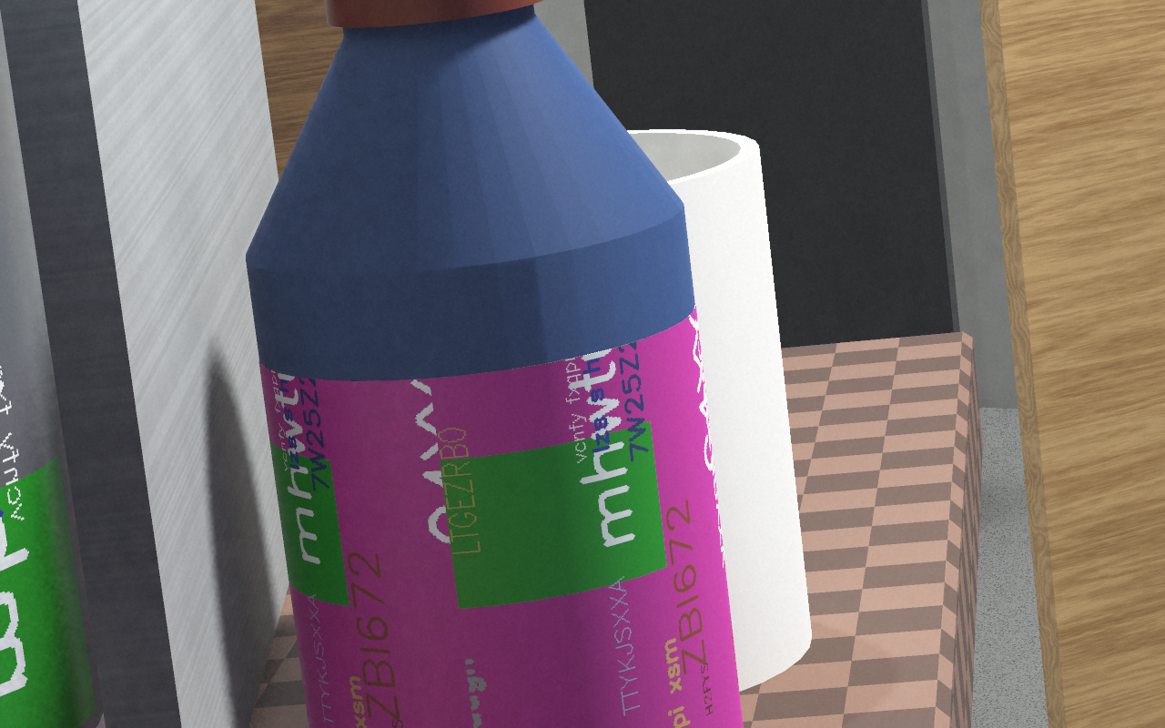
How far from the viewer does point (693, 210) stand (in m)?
0.616

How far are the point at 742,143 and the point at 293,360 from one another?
0.162 meters

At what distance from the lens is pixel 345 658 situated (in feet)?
1.672

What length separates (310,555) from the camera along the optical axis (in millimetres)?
511

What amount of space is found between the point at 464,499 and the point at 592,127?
5.3 cm

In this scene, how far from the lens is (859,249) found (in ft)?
10.678

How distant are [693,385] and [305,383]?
53 millimetres

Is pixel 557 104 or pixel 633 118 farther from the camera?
pixel 633 118

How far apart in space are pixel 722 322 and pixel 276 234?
0.133m

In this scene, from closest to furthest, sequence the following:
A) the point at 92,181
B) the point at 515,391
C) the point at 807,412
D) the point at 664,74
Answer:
the point at 515,391, the point at 92,181, the point at 807,412, the point at 664,74

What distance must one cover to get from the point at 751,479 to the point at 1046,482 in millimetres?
1007

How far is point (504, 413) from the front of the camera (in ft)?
1.618

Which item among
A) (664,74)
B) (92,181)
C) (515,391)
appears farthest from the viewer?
(664,74)

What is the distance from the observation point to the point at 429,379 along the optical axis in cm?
49.2

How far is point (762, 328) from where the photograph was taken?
633 mm

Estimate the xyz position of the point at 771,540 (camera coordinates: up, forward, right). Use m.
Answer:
(-0.030, 0.636, 0.032)

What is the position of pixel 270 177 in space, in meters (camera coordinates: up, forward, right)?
(0.039, 0.792, -0.065)

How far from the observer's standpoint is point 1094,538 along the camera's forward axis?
163.8 centimetres

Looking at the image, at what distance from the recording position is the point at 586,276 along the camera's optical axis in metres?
0.494

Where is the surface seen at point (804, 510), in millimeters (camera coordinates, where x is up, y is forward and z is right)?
(-29, 745, 43)

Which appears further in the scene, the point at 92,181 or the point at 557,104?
the point at 92,181

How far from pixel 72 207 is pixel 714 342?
123 millimetres

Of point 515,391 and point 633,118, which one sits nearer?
point 515,391
